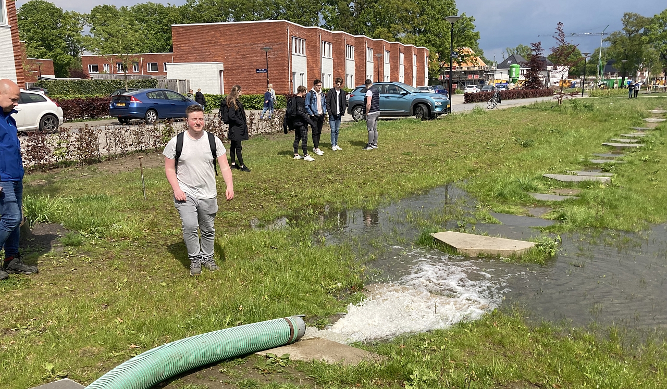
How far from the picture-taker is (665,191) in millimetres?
8000

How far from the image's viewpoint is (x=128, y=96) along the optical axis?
2181 centimetres

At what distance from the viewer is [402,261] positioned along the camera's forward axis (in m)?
5.37

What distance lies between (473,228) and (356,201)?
2.21 metres

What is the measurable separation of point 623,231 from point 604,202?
4.27ft

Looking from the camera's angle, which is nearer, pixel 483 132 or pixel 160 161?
pixel 160 161

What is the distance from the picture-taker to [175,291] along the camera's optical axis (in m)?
4.44

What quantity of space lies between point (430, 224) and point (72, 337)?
4519 millimetres

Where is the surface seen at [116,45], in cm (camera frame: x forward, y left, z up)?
(4762, 2133, 1464)

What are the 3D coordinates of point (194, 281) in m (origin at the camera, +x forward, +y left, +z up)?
(4.69, 1.35, -0.84)

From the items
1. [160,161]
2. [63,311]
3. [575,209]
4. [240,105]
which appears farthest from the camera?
[160,161]

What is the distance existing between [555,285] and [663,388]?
65.7 inches

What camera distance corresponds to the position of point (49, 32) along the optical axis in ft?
234

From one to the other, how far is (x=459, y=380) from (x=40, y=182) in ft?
29.9

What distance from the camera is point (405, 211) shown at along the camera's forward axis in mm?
7445

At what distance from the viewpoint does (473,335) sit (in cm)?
362

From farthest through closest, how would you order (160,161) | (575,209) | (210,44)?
(210,44)
(160,161)
(575,209)

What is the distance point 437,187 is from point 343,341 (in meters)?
5.85

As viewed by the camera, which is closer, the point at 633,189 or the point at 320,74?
the point at 633,189

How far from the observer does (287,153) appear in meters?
12.7

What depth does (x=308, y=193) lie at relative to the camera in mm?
8461

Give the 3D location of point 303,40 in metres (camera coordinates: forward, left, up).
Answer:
(45.41, 2.86, 14.45)

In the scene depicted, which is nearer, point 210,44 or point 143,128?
point 143,128
